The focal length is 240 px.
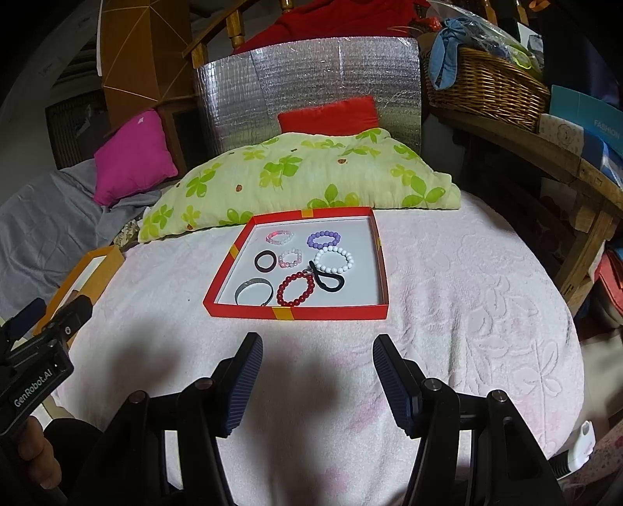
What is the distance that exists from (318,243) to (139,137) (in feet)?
2.858

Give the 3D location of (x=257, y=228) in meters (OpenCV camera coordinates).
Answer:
(-0.132, -0.103, 0.524)

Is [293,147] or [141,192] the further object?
[141,192]

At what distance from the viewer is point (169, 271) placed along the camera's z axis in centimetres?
45.4

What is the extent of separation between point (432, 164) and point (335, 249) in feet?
2.826

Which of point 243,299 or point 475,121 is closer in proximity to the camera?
point 243,299

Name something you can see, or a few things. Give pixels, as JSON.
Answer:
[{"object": "black hair tie", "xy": [326, 277]}, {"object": "red bead bracelet", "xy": [295, 289]}, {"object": "grey-green bangle", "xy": [254, 293]}, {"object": "white bead bracelet", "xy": [333, 260]}, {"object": "orange box", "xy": [76, 276]}, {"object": "wicker basket", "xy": [487, 84]}]

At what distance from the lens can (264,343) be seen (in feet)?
0.991

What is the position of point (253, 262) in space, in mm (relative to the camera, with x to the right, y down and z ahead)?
(-114, -21, 429)

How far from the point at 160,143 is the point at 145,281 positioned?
635mm

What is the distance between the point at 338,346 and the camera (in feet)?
0.939

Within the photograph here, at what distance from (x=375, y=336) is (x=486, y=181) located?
39.30 inches

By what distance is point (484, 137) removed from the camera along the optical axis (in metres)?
0.487

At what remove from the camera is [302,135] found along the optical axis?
690 millimetres

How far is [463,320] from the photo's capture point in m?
0.287

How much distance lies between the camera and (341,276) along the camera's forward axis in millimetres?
368

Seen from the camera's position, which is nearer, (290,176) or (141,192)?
(290,176)

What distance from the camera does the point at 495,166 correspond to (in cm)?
75.0
